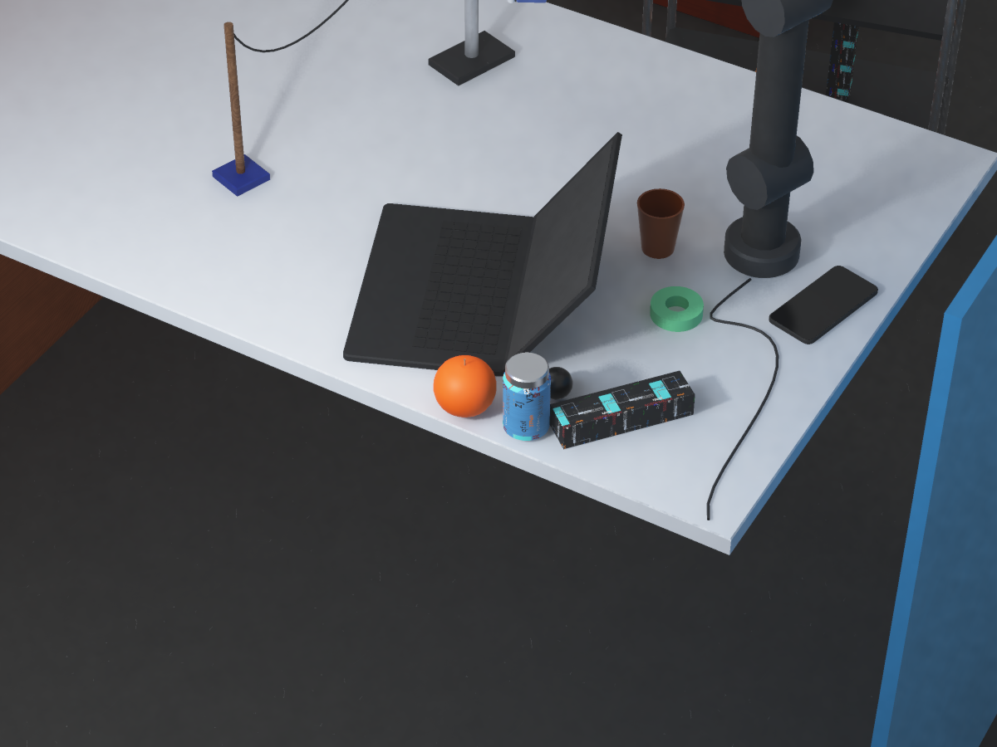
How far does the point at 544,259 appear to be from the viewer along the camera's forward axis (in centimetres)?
339.8

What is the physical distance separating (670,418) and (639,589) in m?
0.908

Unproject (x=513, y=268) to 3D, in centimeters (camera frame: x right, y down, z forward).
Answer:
(2.1, -14.5, 345.8)

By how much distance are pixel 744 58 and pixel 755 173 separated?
145.2cm

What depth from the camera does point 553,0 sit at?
5.329 metres

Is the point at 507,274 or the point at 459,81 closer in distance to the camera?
the point at 507,274

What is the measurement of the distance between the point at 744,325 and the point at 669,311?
103mm

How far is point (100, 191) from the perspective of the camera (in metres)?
3.595

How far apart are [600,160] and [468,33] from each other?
464 millimetres

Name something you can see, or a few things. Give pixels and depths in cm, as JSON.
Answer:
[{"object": "laptop", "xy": [480, 275], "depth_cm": 344.5}]

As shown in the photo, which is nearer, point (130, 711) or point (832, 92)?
point (130, 711)

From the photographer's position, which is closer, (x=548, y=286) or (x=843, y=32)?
(x=548, y=286)

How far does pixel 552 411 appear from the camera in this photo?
10.569ft

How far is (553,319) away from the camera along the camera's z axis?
127.57 inches

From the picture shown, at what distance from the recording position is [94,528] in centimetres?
420.7

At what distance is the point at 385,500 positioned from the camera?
425.6 cm

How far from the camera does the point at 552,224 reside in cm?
345.0

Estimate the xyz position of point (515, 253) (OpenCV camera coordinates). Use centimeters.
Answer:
(2.4, -16.6, 348.1)
